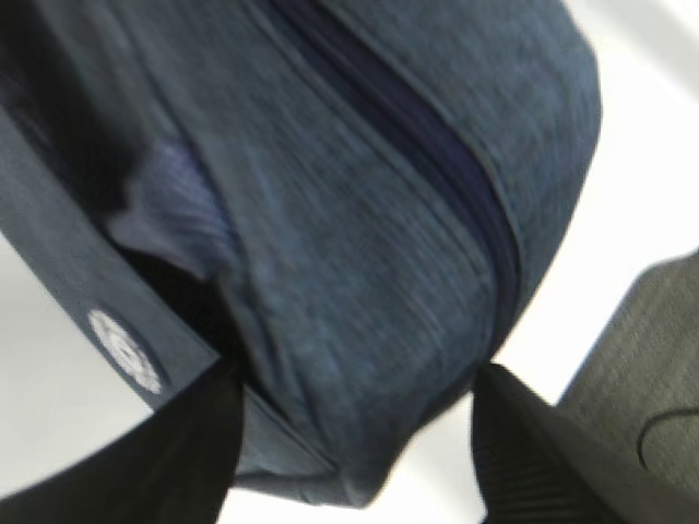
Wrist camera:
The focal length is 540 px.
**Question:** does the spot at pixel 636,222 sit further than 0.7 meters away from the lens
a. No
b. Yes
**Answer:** a

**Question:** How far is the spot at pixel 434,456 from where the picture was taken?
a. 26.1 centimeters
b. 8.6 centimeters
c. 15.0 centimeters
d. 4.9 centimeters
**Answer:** b

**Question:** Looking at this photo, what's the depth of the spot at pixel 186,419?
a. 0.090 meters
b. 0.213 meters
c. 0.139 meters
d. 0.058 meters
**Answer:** a

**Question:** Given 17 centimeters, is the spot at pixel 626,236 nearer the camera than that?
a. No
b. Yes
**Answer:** a

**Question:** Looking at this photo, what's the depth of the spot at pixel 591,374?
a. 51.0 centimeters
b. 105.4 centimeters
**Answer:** b

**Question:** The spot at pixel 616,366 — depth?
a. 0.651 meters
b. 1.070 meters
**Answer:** b

